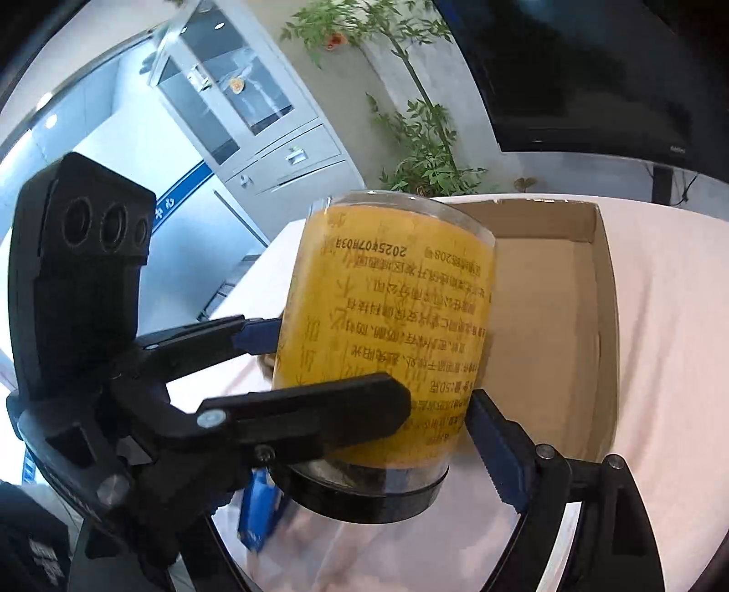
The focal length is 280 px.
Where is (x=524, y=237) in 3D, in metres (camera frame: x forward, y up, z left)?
(0.449, 0.141, -0.298)

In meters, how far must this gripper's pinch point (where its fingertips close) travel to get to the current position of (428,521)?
0.272

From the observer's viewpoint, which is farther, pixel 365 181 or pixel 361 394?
pixel 365 181

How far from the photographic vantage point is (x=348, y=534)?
29.8cm

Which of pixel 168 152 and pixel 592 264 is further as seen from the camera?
pixel 168 152

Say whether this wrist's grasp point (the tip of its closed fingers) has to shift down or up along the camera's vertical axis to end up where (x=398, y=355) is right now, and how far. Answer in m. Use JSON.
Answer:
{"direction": "up", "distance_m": 0.023}

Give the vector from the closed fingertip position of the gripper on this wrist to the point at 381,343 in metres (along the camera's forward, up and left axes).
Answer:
(-0.041, 0.027, -0.004)

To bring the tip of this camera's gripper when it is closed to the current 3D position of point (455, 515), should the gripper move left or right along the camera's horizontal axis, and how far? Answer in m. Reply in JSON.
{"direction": "right", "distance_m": 0.109}

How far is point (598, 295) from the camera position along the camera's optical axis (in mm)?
309

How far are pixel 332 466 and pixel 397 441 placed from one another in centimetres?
2.4

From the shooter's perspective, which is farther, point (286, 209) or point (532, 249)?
point (286, 209)

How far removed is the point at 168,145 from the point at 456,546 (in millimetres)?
2038

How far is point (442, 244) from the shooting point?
0.298 feet

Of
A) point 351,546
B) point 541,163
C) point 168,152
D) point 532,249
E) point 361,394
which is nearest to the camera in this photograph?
point 361,394

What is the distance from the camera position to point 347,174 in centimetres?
90.3

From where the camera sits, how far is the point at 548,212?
386mm

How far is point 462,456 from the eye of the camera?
30.5 cm

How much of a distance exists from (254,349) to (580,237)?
52.1 cm

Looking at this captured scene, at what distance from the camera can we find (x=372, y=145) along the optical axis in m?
0.917

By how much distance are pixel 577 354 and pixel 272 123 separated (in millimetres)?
1107

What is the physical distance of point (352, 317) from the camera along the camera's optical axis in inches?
3.54

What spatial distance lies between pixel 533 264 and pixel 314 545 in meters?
0.560

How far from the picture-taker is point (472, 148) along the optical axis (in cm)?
96.2

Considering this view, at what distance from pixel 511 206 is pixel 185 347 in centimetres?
50.3

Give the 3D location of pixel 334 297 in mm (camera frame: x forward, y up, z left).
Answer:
(92, 5, 10)

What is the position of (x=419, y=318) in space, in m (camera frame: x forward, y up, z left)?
(0.090, -0.002, -0.018)

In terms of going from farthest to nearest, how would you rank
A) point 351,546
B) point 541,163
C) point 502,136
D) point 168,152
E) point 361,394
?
point 168,152 → point 541,163 → point 502,136 → point 351,546 → point 361,394
